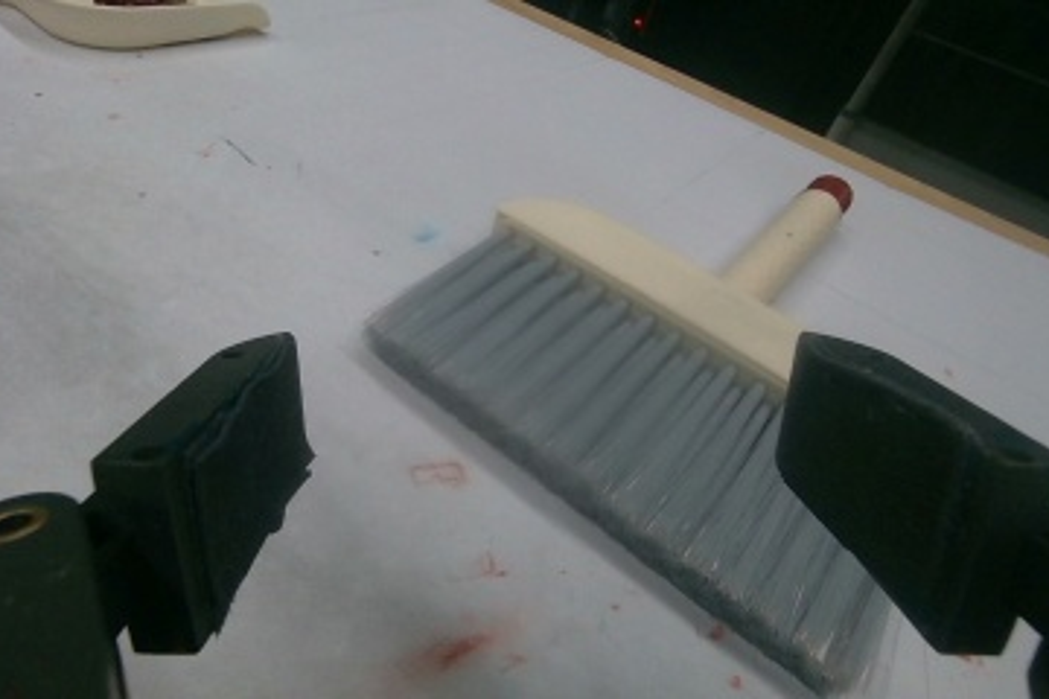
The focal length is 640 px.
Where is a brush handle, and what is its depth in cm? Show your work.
Location: (776, 254)
Edge pixels: (774, 222), (811, 255)
Size in pixels = sqrt((811 - 774)**2 + (255 - 222)**2) = 50 px
Physical size ~ 2.0 cm
Depth = focal length * physical size / size in pixels = 640 * 2.0 / 50 = 25.6 cm
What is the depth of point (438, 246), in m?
0.238
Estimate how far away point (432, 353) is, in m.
0.178
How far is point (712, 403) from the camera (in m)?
0.182
